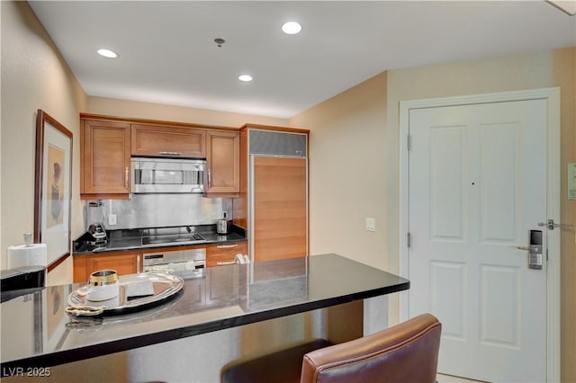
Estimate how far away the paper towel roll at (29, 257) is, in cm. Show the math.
Opposite edges: (7, 257), (47, 254)
True size ≈ 18.5 cm
Apparent size = √((47 - 7)² + (257 - 254)²) = 40 px
Focal length ≈ 290 px
Distance = focal length × true size / apparent size = 290 × 18.5 / 40 = 134.1 cm
